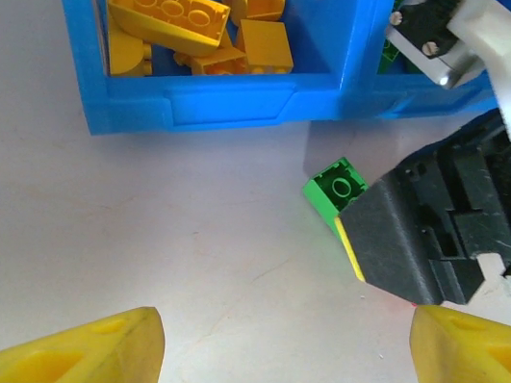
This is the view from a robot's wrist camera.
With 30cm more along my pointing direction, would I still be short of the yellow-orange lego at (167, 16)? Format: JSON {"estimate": false}
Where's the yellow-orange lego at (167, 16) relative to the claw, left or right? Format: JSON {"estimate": "left"}
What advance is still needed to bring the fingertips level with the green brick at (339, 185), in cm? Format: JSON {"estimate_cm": 15.1}
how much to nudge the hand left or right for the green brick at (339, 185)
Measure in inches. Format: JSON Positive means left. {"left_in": -1.4}
